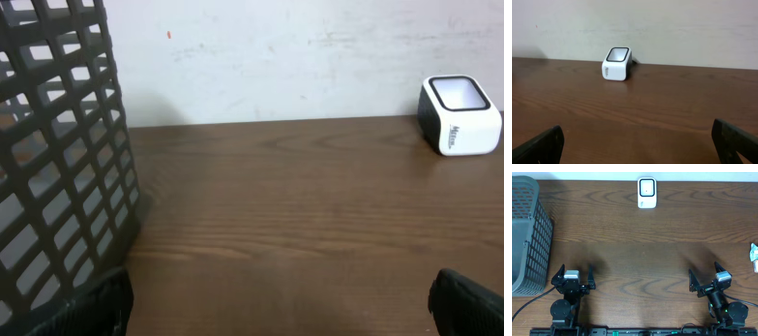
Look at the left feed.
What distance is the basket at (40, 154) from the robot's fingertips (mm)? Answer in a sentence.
The fingertips are 176 millimeters from the basket at (40, 154).
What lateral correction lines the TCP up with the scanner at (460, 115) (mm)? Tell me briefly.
About 256 millimeters right.
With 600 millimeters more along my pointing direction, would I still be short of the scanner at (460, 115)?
No
